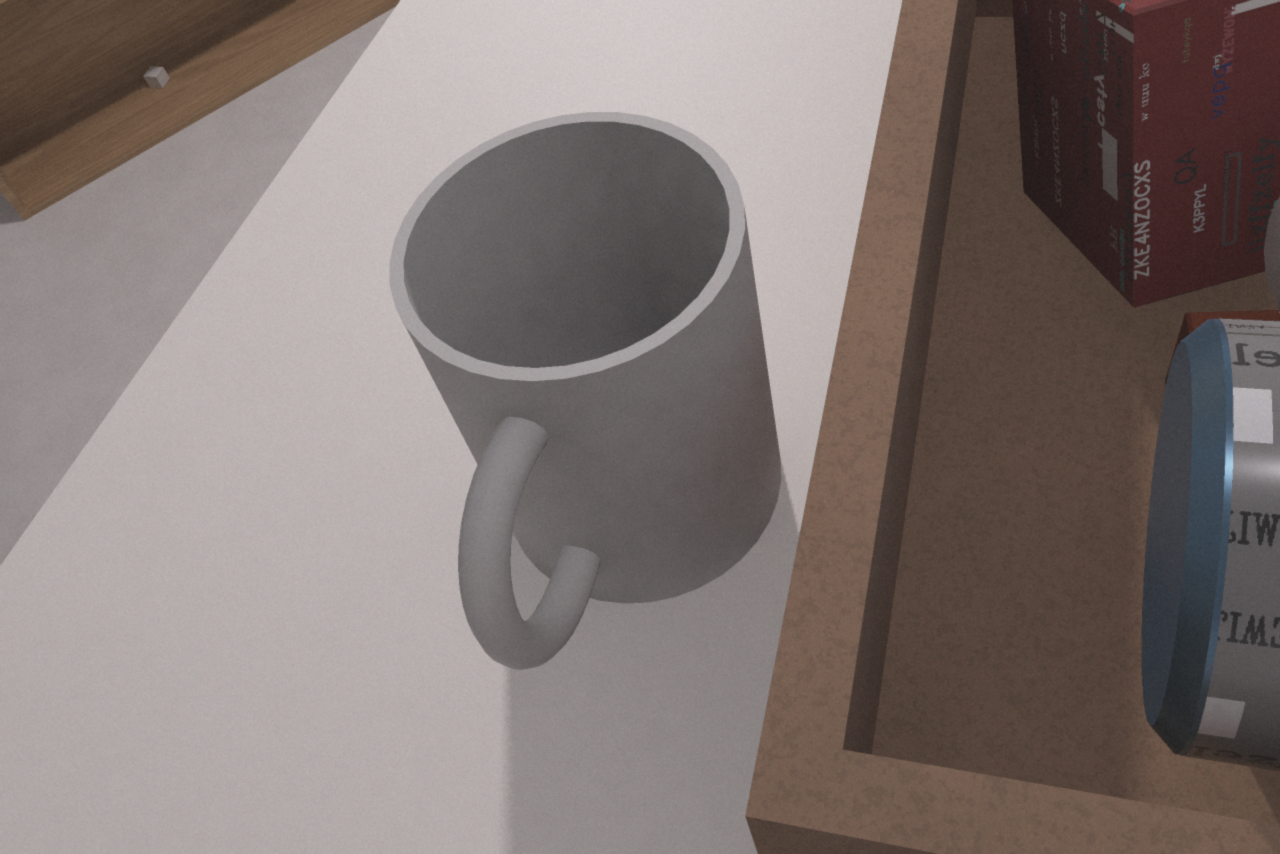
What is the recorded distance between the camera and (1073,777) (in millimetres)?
247

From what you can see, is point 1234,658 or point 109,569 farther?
point 109,569

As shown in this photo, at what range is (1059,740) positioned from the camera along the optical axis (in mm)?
252

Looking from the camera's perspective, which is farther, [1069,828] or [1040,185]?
[1040,185]

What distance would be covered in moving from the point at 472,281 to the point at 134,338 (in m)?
1.32

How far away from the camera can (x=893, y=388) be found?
22.3 cm

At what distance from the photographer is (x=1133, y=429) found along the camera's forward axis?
0.29 m

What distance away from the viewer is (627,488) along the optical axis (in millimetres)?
249

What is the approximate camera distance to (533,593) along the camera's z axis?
11.71 inches

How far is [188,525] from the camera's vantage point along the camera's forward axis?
329 mm

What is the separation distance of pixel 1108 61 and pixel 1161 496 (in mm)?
104

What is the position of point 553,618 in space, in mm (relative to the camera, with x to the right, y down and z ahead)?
(-19, 41, 258)

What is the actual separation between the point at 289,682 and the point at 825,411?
156 millimetres

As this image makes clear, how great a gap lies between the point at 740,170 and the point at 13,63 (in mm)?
1616

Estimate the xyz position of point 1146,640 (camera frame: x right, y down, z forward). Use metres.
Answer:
(0.093, 0.039, 0.219)

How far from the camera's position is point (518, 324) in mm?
296

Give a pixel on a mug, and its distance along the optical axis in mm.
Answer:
(615,428), 231 mm

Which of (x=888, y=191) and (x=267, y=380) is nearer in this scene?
(x=888, y=191)
